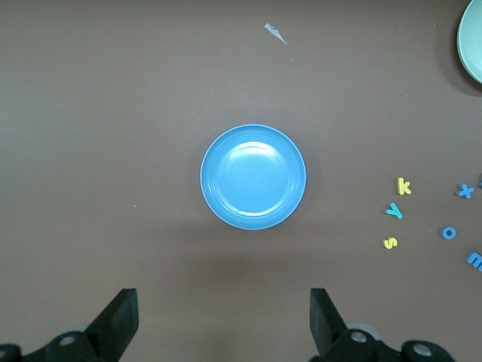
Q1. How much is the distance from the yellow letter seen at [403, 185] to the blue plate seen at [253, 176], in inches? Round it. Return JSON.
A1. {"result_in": 11}

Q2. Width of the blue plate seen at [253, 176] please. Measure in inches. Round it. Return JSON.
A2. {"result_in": 8}

